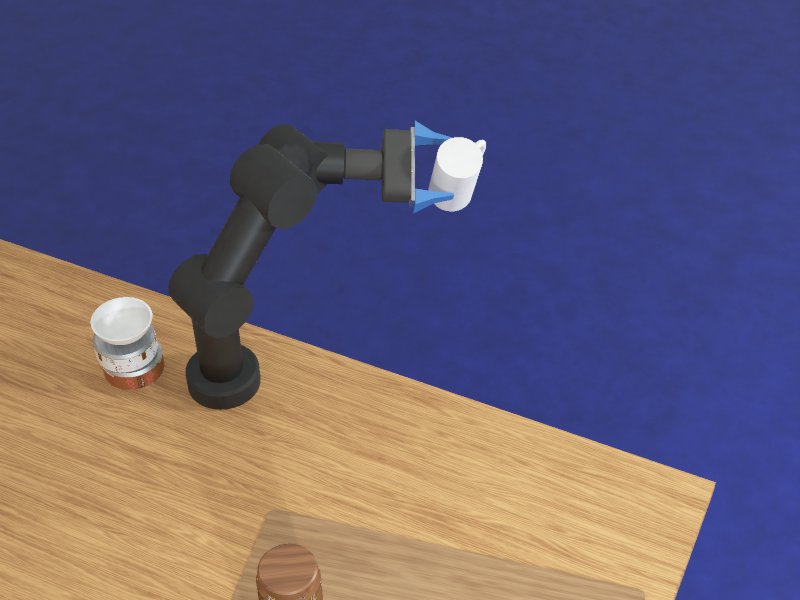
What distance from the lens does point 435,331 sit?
3042 mm

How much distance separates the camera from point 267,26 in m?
3.94

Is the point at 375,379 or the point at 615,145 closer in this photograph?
the point at 375,379

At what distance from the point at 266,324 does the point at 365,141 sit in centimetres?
71.8

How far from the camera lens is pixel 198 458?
5.699 feet

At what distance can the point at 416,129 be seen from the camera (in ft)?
6.24

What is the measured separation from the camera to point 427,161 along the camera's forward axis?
348.1 centimetres

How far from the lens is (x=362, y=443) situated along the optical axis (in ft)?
5.75

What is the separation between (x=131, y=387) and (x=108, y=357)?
6.2 centimetres

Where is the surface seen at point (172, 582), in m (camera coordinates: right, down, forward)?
(-0.278, 0.346, 1.602)

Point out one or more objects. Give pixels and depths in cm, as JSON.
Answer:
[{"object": "jar", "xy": [288, 574], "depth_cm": 143.0}, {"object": "bowl", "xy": [121, 320], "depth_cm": 181.4}]

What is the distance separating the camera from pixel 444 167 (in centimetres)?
183.9

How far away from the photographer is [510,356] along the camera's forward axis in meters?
2.98

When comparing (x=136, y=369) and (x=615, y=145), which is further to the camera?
(x=615, y=145)

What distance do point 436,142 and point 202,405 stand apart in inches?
20.10

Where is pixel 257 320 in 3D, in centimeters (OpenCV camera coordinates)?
(-33.4, 4.8, 307.1)

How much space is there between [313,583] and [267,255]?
73.26 inches

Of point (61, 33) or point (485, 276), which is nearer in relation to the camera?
point (485, 276)
